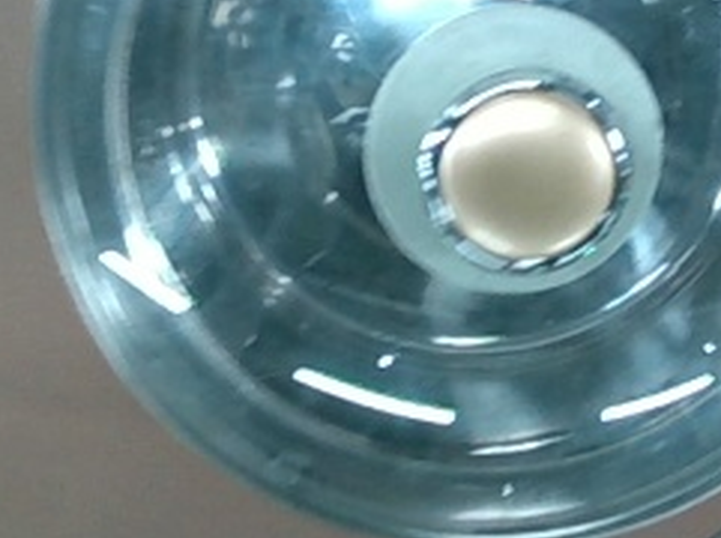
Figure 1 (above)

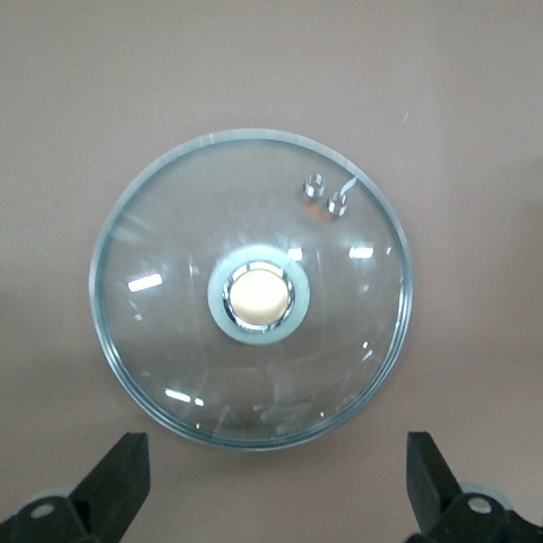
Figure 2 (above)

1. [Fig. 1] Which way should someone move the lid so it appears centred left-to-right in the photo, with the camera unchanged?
left
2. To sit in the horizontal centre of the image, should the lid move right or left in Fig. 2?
right
